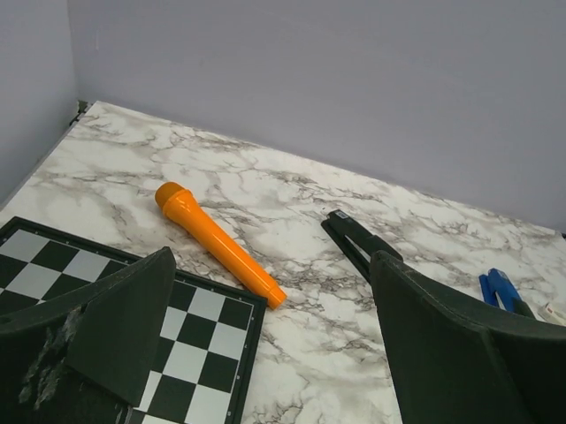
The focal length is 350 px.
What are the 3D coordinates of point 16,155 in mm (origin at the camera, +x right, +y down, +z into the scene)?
(-382, -87, 486)

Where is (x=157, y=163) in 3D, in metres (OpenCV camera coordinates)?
(-0.213, -0.087, 0.576)

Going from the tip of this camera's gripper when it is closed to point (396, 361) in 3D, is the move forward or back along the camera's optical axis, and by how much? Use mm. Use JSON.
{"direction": "back", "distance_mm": 33}

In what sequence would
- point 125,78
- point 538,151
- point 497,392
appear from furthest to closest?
point 538,151, point 125,78, point 497,392

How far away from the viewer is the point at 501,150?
0.72m

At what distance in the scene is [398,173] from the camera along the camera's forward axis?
0.77 meters

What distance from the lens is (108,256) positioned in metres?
0.41

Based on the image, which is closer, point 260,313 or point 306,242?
point 260,313

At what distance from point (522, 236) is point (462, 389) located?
2.920 feet

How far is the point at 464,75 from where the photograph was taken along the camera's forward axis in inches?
24.00

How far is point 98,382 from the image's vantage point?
0.297 ft

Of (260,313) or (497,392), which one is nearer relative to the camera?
(497,392)

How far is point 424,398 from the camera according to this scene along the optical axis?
0.09 meters

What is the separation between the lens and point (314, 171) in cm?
70.9

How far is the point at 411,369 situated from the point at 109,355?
87 millimetres

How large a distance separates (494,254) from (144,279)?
76.4 centimetres

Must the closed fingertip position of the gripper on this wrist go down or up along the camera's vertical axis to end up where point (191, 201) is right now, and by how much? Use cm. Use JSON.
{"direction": "up", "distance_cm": 3.9}

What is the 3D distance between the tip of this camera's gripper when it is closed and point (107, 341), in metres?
0.07

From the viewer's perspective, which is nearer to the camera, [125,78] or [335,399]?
[335,399]

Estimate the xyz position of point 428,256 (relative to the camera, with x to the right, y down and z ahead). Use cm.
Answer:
(26.3, 7.4, 63.4)

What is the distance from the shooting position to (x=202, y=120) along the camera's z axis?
0.68 meters

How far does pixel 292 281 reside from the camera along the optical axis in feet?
1.63

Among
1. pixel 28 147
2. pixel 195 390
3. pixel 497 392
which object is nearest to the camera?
pixel 497 392

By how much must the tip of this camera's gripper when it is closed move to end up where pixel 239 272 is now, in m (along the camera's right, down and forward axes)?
(-0.054, 0.055, 0.302)

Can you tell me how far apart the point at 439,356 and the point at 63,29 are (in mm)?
684

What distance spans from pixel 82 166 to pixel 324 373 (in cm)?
45.3

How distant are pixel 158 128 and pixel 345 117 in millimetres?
356
